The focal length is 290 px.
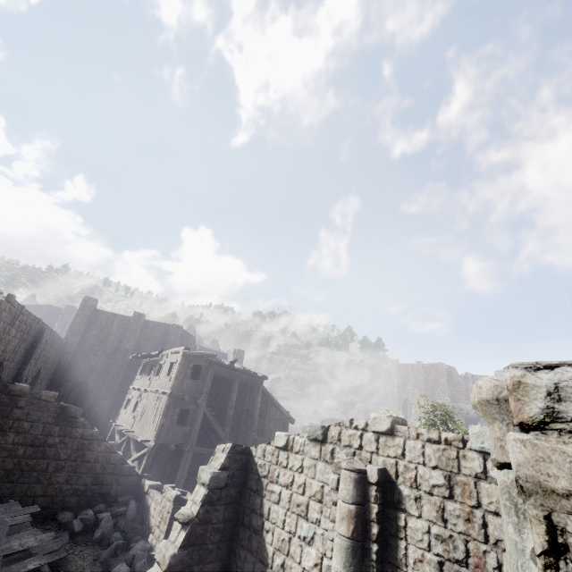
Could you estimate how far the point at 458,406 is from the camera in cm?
5147

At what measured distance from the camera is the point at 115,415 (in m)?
28.8

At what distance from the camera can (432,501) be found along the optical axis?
19.0 ft

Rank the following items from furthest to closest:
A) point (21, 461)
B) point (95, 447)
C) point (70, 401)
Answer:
1. point (70, 401)
2. point (95, 447)
3. point (21, 461)

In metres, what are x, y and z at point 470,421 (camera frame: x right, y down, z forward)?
(32.02, 23.49, 49.62)

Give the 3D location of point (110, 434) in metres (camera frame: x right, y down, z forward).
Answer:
(-14.10, 11.95, 22.97)

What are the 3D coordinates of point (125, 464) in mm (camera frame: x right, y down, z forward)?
(-8576, 9532, 15289)

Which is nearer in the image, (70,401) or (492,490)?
(492,490)

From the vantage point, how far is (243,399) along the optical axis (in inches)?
927

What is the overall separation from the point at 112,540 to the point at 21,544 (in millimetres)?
3187

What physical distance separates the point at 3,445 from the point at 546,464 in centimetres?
1862

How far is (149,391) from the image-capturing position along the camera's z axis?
2053 centimetres

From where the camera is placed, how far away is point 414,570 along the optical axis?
555 centimetres

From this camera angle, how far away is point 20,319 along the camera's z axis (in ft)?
52.2

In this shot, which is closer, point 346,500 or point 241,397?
point 346,500

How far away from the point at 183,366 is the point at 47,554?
10.00m

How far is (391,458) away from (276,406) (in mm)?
20184

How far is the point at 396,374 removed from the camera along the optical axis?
2461 inches

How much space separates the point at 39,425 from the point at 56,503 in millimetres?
3618

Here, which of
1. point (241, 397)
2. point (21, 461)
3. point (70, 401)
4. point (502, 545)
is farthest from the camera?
point (70, 401)

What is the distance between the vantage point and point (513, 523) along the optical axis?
5.52 ft

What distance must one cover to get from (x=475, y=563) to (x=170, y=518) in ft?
37.3

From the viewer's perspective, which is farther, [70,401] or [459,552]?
[70,401]
